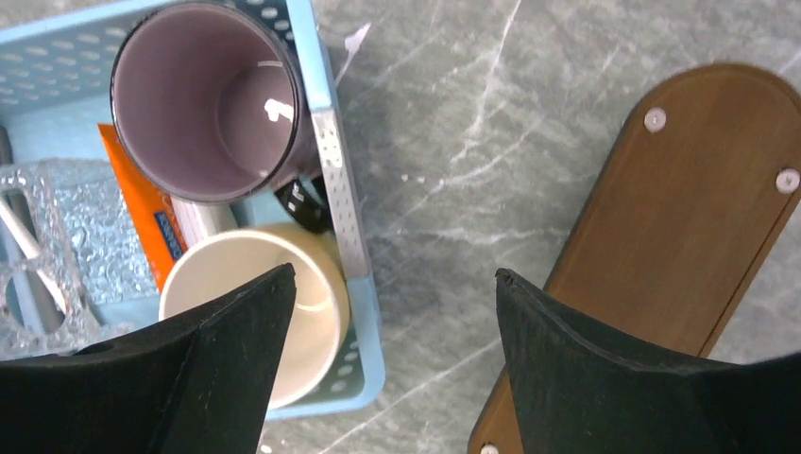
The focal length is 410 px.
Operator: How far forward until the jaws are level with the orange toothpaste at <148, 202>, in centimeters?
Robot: 9.0 centimeters
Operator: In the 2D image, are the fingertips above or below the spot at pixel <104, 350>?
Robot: Above
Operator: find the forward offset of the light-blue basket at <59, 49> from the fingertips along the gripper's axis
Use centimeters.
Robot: 12.2 centimeters
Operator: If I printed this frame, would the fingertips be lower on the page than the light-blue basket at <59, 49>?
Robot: Yes
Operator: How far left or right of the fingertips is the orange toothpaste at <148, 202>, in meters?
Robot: Left: 0.155 meters
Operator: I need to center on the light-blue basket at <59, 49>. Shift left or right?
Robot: Left
